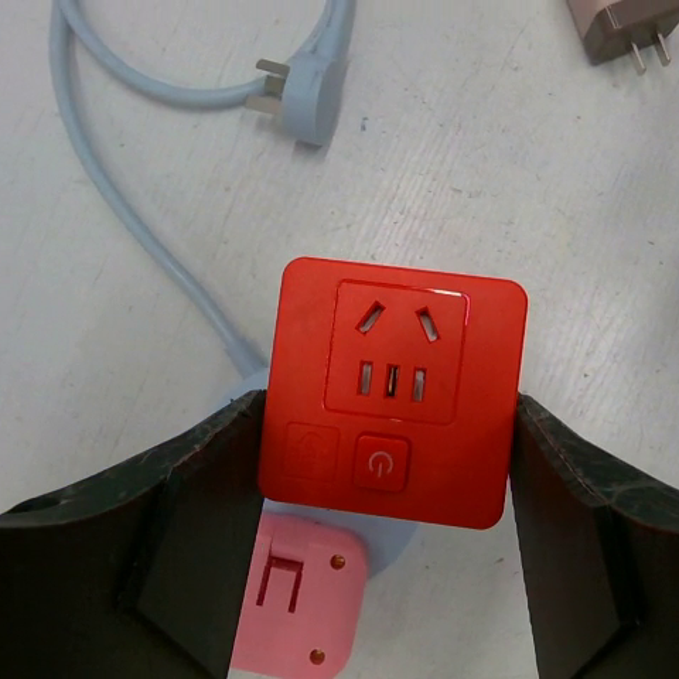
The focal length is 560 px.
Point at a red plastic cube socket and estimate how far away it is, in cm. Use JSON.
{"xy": [396, 371], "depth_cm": 13.0}
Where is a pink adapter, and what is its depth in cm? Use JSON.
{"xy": [309, 565], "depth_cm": 21.6}
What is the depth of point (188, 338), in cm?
26.2
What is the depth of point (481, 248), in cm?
26.4
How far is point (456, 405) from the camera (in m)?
0.129
